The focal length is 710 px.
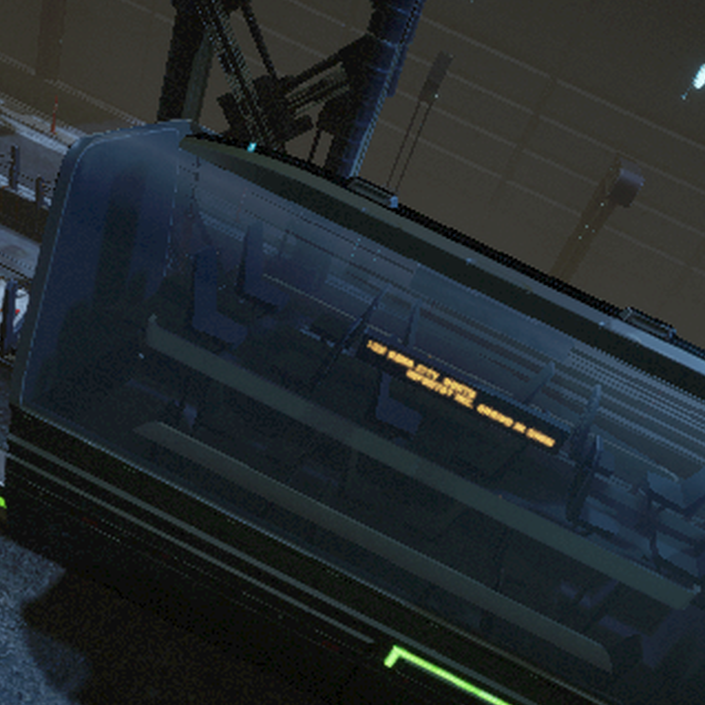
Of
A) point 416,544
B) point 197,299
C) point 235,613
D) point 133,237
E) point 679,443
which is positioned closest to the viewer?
point 197,299

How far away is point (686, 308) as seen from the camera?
73.2 ft

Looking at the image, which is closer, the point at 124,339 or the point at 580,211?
the point at 124,339

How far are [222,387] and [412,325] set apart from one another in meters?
2.81

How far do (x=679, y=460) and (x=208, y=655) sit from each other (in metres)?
13.2

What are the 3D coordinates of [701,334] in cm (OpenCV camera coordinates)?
(1074, -35, 2243)

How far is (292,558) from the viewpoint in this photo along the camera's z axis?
694cm

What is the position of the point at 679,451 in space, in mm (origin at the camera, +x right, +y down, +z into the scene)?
(8290, 2636, 17929)

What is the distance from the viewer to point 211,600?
753 centimetres

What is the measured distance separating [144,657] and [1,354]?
5.48 metres

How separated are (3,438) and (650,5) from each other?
749 inches

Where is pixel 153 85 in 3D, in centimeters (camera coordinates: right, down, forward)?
(-648, -837, 2470)

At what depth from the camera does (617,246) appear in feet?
72.5

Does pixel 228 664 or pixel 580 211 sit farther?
pixel 580 211

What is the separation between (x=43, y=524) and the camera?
789 cm

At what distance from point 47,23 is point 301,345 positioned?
20.9 metres

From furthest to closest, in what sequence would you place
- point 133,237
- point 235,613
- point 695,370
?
point 133,237 → point 235,613 → point 695,370

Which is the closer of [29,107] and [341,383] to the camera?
[341,383]

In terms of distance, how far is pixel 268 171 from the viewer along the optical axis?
22.3ft

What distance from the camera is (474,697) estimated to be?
6889 mm

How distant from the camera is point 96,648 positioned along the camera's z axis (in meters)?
8.49

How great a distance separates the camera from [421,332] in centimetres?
1837

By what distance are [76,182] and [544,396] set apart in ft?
44.5
